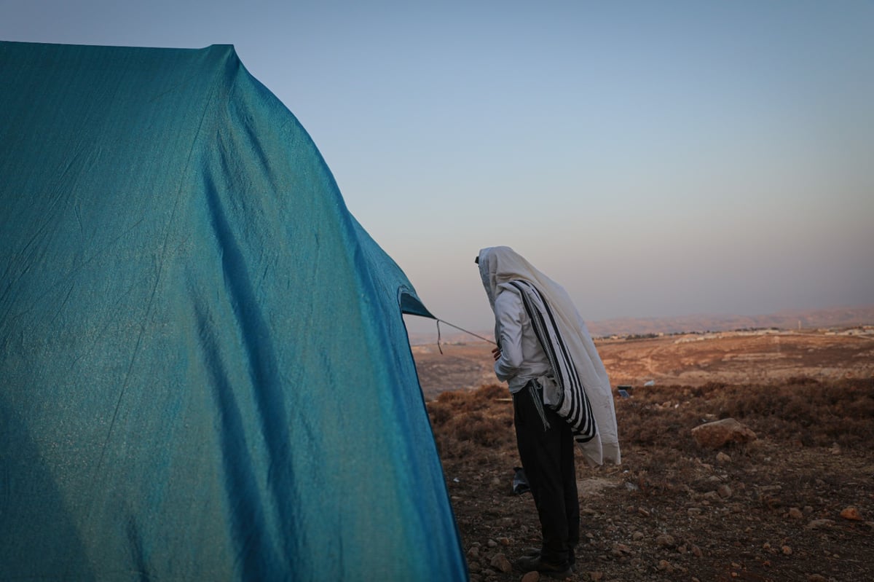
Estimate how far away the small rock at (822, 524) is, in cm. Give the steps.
Edges: (807, 525), (833, 522)
Physical size ≈ 19.7 cm
Apparent size = √((833 - 807)² + (525 - 522)²) = 26 px
Focal length ≈ 550 px
Depth = focal length · physical size / apparent size = 550 · 19.7 / 26 = 416.7 cm
